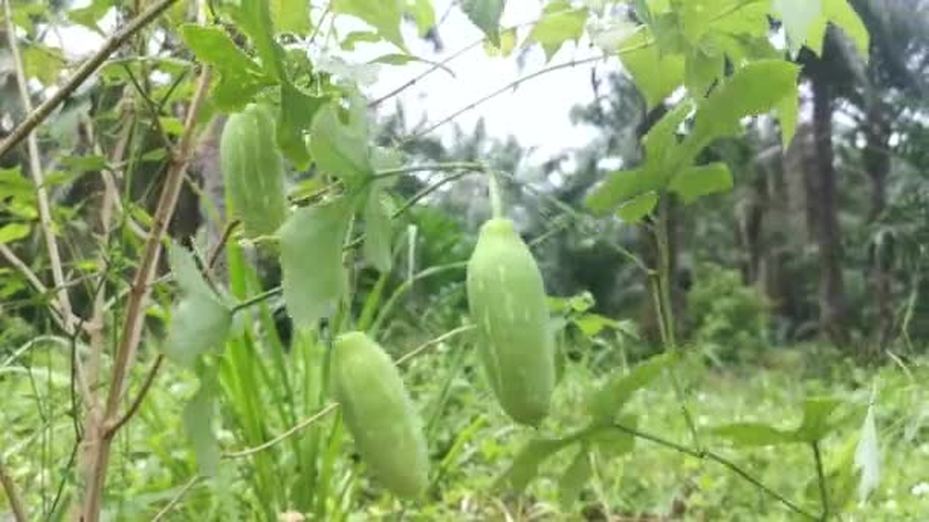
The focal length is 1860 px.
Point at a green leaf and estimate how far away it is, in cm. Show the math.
Position in the image: (315, 260)
Endpoints: (306, 327), (323, 203)
Size in the image = √((323 − 306)² + (327 − 203)²) = 125 px
Actual size ≈ 3.3 cm
Distance = focal length × actual size / size in the image = 1860 × 3.3 / 125 = 49.1 cm
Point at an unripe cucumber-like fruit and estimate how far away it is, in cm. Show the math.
Position in the image: (512, 321)
Endpoints: (492, 219), (532, 425)
Size in the image = √((532 − 492)² + (425 − 219)²) = 210 px
Actual size ≈ 5.4 cm
Distance = focal length × actual size / size in the image = 1860 × 5.4 / 210 = 47.8 cm
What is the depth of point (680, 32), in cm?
57.5
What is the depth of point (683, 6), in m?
0.569
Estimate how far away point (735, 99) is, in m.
0.541
